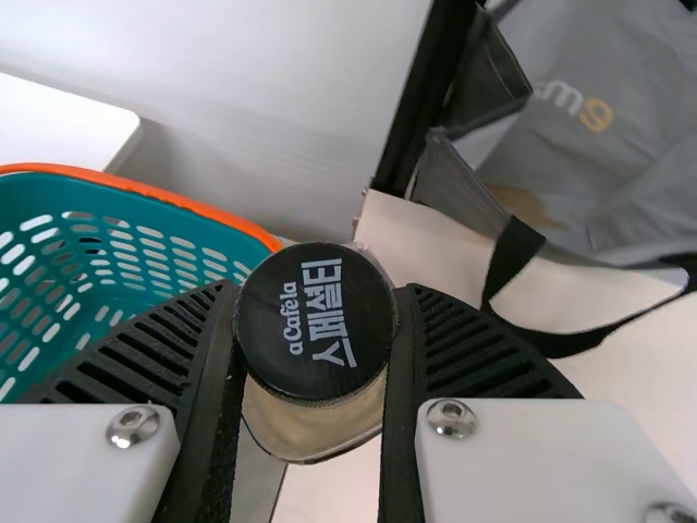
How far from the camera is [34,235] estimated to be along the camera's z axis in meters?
0.393

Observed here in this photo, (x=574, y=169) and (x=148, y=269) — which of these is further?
(x=574, y=169)

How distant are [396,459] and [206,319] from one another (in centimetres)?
5.8

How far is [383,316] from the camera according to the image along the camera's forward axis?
0.334 ft

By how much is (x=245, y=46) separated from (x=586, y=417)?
61.1 cm

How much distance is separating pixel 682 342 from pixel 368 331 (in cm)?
50.6

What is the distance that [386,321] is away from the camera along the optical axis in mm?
101

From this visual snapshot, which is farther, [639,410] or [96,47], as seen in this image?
[96,47]

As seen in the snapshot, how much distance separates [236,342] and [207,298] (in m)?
0.019

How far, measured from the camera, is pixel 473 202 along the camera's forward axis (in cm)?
31.5

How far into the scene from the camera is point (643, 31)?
360 mm

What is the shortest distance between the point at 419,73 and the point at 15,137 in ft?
1.900

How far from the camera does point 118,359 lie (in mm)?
89

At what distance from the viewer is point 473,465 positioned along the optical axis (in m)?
0.062

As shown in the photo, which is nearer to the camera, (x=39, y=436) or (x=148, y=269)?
(x=39, y=436)

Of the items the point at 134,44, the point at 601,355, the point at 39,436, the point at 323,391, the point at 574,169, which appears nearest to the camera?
the point at 39,436

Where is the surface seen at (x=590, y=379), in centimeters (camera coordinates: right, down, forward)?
(23.5, 12.1, 40.8)

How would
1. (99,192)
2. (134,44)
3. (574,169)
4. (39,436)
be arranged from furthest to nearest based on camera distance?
(134,44)
(574,169)
(99,192)
(39,436)

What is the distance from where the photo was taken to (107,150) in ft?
2.003

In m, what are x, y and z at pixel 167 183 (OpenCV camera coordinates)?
(-0.357, -0.140, 0.832)

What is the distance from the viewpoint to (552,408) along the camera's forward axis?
0.071m

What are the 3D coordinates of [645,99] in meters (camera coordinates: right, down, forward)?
(0.289, -0.151, 0.410)

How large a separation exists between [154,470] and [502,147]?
1.966 feet
